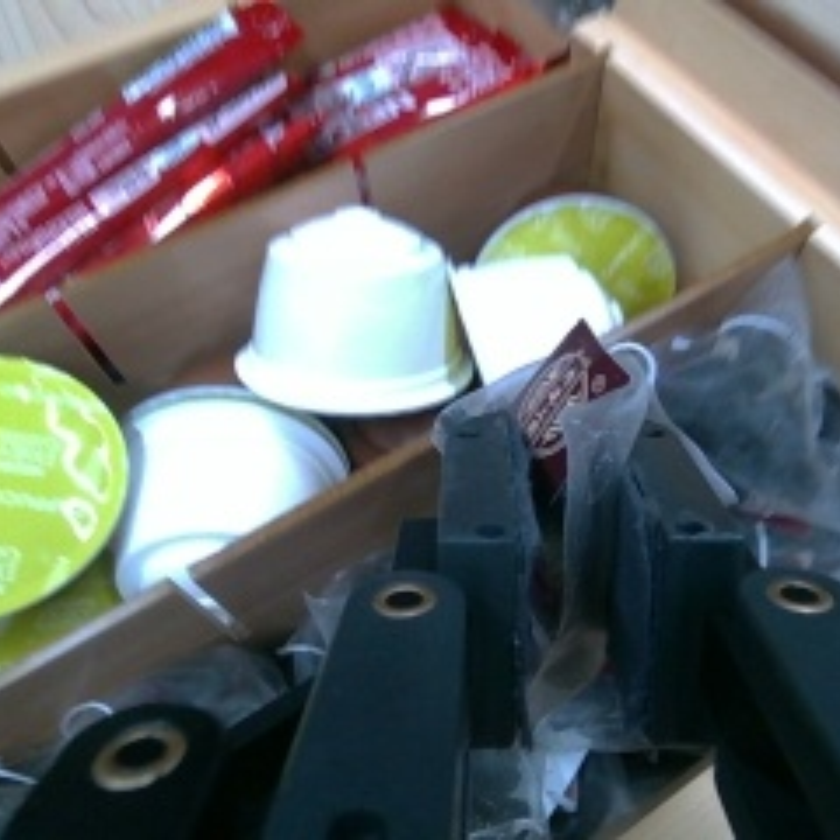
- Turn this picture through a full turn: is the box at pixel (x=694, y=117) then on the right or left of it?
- right
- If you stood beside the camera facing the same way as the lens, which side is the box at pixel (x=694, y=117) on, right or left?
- right
